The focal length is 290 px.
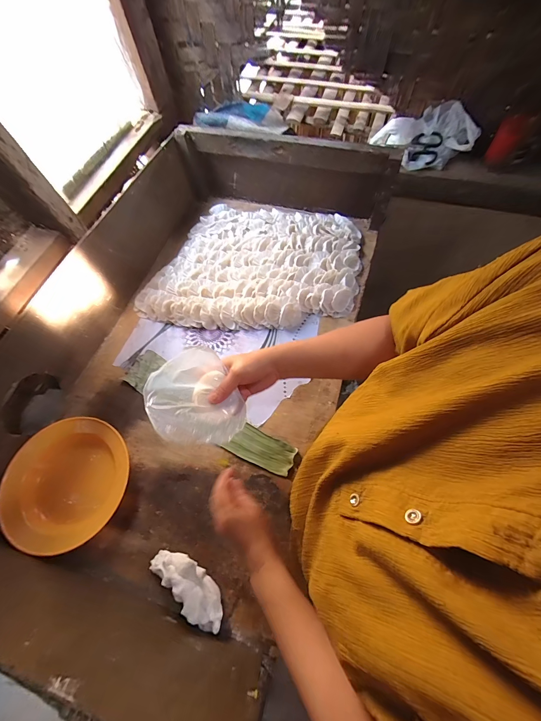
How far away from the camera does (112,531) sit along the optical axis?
507 mm

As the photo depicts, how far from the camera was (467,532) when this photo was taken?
16.9cm

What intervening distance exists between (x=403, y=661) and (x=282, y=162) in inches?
33.47

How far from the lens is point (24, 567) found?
43.8 cm

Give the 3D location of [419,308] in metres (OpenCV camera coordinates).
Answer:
(0.172, -0.060, 0.339)

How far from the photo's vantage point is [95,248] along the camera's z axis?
0.597 metres

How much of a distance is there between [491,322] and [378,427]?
121 millimetres

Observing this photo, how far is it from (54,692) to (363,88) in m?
1.228

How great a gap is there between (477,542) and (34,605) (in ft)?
1.592

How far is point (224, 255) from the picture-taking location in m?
0.733

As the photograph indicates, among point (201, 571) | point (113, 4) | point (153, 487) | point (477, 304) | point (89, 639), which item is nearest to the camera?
point (477, 304)

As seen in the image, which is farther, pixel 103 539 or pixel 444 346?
pixel 103 539

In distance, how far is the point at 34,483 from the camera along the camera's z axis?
1.642ft

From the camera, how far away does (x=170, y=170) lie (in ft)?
2.440

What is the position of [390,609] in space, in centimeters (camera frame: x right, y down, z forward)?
(8.8, 18.2, 21.6)

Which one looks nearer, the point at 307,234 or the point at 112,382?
the point at 112,382

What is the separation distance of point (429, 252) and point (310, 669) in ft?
2.965

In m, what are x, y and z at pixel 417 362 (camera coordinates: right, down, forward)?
(0.132, 0.002, 0.266)

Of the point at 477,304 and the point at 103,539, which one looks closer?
the point at 477,304

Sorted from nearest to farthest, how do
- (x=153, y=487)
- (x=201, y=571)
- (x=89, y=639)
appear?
(x=89, y=639), (x=201, y=571), (x=153, y=487)

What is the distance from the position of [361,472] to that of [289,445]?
0.280 meters

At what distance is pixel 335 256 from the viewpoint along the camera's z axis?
0.708 m

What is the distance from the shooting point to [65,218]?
1.972 ft
